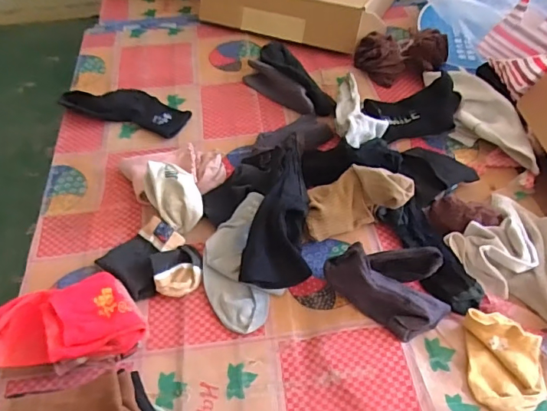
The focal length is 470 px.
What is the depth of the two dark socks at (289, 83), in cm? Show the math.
Endpoints: (263, 45), (334, 115)
True span ≈ 18.1 cm
Apparent span = √((334 - 263)² + (115 - 45)²) = 100 px
Depth = focal length · true span / apparent span = 470 · 18.1 / 100 = 85.1 cm
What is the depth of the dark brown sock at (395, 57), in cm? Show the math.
Endpoints: (353, 61), (448, 55)
True span ≈ 17.7 cm
Apparent span = √((448 - 353)² + (61 - 55)²) = 95 px
Depth = focal length · true span / apparent span = 470 · 17.7 / 95 = 87.6 cm
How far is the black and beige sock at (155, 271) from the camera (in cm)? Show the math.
Endpoints: (96, 260), (201, 282)
True span ≈ 14.3 cm
Apparent span = √((201 - 96)² + (282 - 260)²) = 107 px
Depth = focal length · true span / apparent span = 470 · 14.3 / 107 = 62.8 cm
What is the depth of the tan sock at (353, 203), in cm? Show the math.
Endpoints: (309, 236), (412, 179)
True span ≈ 16.4 cm
Apparent span = √((412 - 309)² + (236 - 179)²) = 118 px
Depth = focal length · true span / apparent span = 470 · 16.4 / 118 = 65.3 cm
